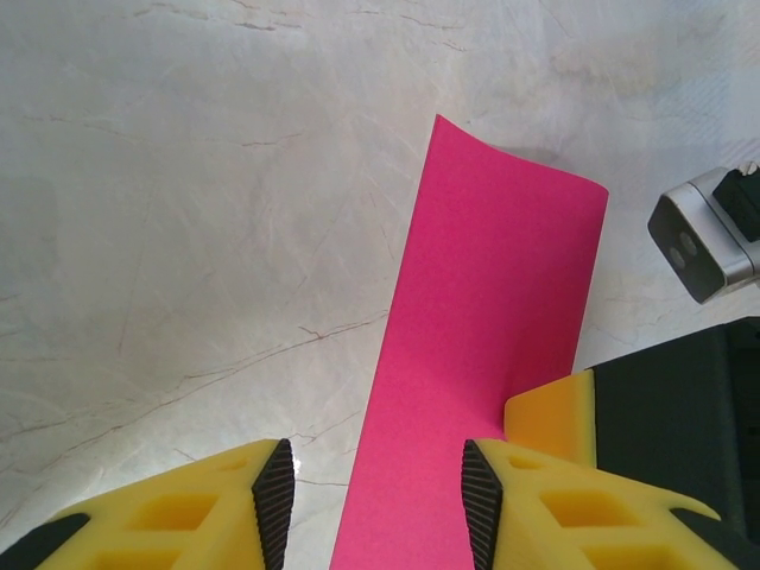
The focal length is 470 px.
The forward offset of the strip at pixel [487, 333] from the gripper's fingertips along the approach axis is 8.6 centimeters.
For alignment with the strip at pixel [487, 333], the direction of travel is right.
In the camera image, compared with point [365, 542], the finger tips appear higher.
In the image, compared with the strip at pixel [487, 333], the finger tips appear lower.
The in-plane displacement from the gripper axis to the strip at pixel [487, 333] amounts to 4.4 centimeters to the right and 2.3 centimeters down.
